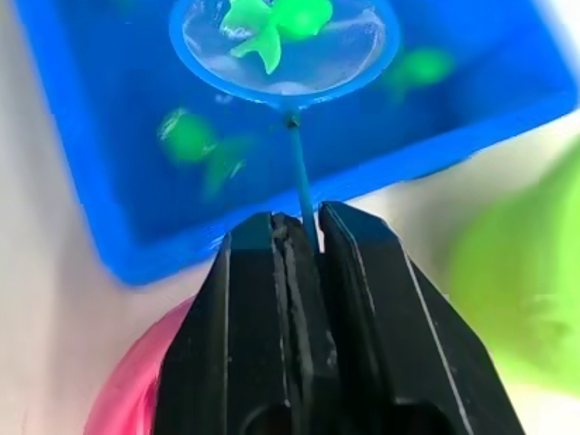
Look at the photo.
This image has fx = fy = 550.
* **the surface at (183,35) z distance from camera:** 18 centimeters
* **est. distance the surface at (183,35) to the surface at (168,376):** 14 centimeters
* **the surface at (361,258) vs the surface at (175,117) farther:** the surface at (175,117)
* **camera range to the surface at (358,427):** 6 centimeters
